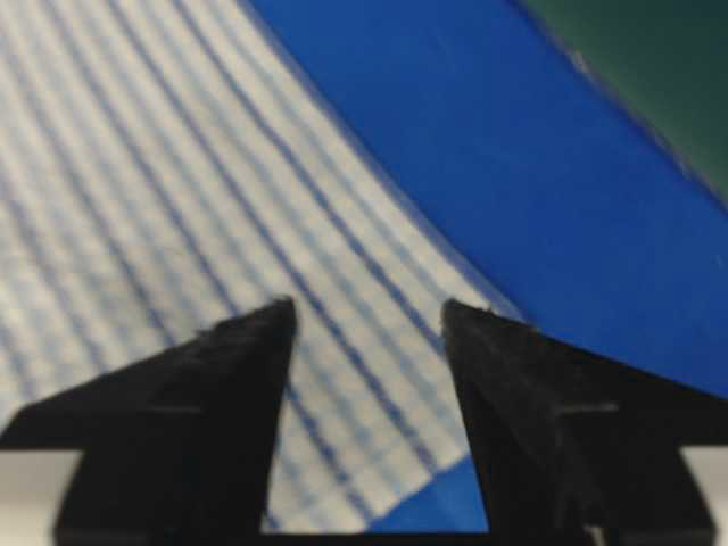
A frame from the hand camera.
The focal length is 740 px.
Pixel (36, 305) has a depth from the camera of 11.2 inches.
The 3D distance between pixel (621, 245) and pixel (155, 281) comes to 7.1 inches.
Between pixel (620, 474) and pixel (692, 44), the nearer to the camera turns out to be pixel (620, 474).
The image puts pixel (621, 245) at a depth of 11.2 inches.
